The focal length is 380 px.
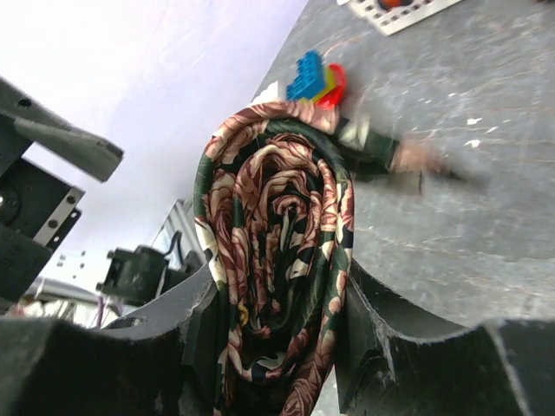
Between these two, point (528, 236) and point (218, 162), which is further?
point (528, 236)

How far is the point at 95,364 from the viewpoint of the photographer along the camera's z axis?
42 millimetres

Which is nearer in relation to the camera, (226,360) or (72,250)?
(226,360)

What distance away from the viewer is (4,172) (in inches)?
9.36

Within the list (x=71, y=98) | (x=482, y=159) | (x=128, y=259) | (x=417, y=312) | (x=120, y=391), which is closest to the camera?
(x=120, y=391)

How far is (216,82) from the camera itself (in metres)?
0.79

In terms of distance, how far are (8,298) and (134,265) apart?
0.32 meters

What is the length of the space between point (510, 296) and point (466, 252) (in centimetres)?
4.8

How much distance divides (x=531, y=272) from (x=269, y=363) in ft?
0.80

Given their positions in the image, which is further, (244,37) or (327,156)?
(244,37)

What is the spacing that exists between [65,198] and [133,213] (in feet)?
2.03

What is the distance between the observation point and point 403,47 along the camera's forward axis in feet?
1.51

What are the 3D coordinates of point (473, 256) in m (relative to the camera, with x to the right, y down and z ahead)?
(0.160, 0.040, 0.299)

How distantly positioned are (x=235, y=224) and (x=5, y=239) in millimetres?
197

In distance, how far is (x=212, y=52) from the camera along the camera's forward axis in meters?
0.76

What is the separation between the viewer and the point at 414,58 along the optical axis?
0.44m

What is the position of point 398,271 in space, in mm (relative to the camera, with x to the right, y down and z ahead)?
(114, 60, 349)

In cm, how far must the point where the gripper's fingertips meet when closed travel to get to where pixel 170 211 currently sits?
77.3

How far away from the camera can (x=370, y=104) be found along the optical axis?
470 millimetres

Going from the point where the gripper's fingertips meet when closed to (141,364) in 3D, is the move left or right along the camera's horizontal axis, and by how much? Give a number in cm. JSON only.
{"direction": "left", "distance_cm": 2.0}

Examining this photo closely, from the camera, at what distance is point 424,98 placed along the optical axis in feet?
1.32

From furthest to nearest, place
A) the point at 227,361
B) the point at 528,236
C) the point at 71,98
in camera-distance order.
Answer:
the point at 71,98 → the point at 528,236 → the point at 227,361

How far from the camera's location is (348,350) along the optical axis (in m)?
0.09

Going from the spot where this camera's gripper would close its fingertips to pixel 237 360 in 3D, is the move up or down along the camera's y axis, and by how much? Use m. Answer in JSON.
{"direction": "down", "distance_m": 0.024}

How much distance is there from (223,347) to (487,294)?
255 millimetres

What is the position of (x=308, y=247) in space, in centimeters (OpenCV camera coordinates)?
(0.9, 1.2, 11.0)

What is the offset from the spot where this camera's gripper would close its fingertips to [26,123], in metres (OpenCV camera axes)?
(-0.149, -0.067, 0.072)
